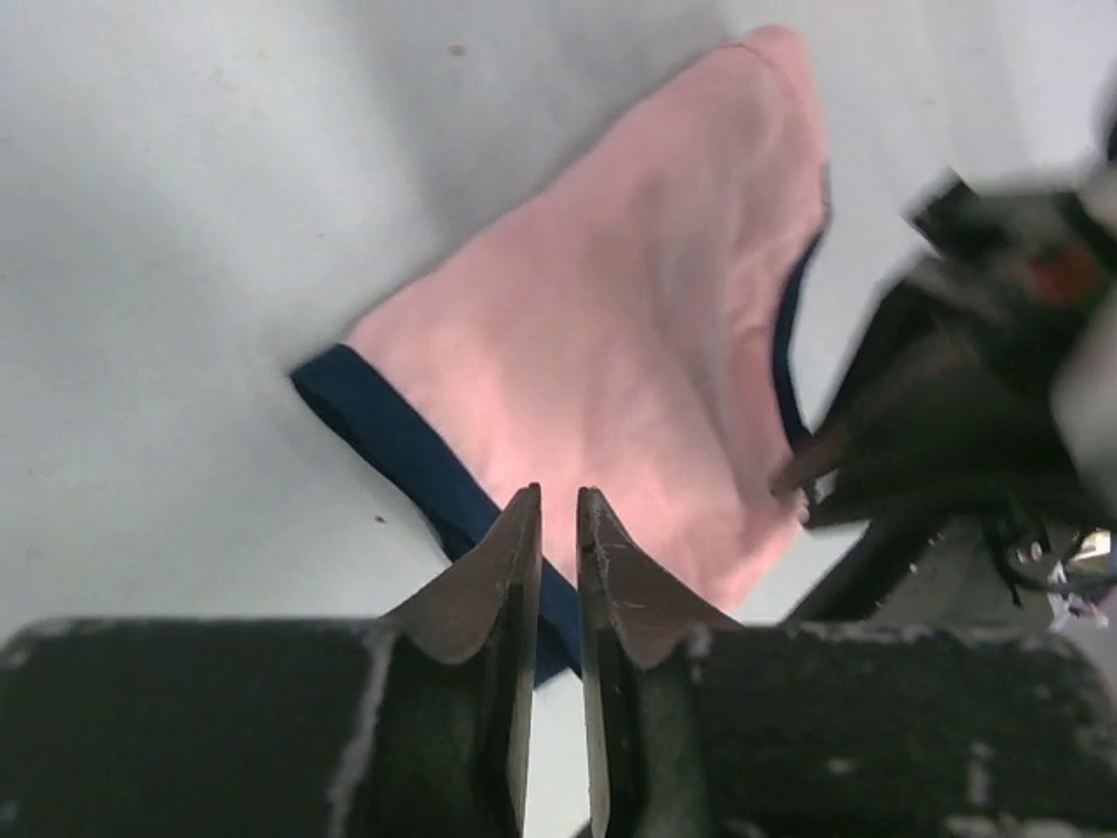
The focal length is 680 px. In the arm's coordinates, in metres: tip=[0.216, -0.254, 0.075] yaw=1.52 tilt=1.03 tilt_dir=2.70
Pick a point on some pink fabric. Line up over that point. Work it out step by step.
Pink fabric: at (587, 348)
Spot straight below the gripper: (450, 491)
Gap right in the picture: about 0.052 m
Gap up in the picture: about 0.046 m
Picture right, in the arm's axes = (cos(yaw), sin(yaw)) = (cos(1.52), sin(1.52)) = (0.051, 0.999)
Picture up, in the arm's axes = (-sin(yaw), cos(yaw)) = (-0.999, 0.051)
Move = gap right * picture right + gap up * picture up = 0.052 * (0.051, 0.999) + 0.046 * (-0.999, 0.051) = (-0.043, 0.054) m
Target = tip + move = (0.216, -0.254) + (-0.043, 0.054) = (0.173, -0.200) m
Length of the move = sqrt((-0.043)^2 + 0.054^2) = 0.069 m
Already lined up (within 0.02 m)? 0.069 >= 0.02, so no
